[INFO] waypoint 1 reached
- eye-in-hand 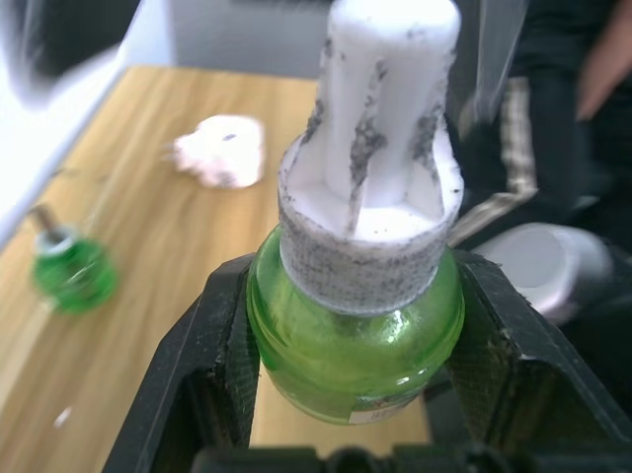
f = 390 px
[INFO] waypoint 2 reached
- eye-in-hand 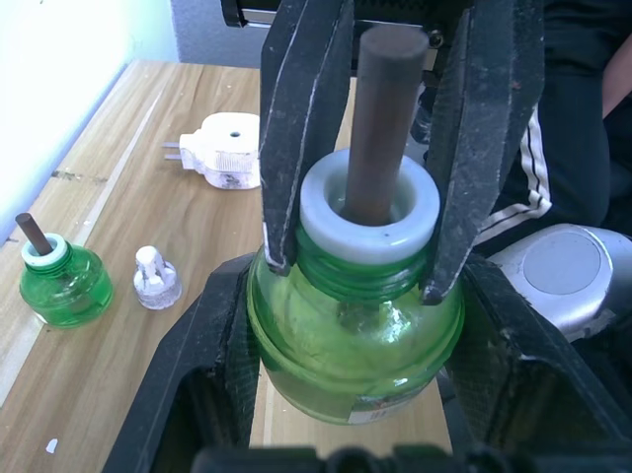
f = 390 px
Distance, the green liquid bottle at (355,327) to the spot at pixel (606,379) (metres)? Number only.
0.321
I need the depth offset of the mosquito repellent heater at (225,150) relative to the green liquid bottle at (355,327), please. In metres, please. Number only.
0.241
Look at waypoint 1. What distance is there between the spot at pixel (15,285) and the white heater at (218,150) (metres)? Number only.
0.175
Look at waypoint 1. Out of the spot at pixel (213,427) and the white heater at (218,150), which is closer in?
spot at pixel (213,427)
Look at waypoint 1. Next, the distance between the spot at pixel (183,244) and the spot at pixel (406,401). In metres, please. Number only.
0.259
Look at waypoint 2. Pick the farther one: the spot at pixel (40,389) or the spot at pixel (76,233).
spot at pixel (76,233)
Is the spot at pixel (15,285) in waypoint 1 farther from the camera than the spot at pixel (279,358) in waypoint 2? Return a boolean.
true
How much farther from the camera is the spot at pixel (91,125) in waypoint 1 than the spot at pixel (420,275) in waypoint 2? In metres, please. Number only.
0.328
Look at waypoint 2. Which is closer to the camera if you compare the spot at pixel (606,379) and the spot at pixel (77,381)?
spot at pixel (77,381)
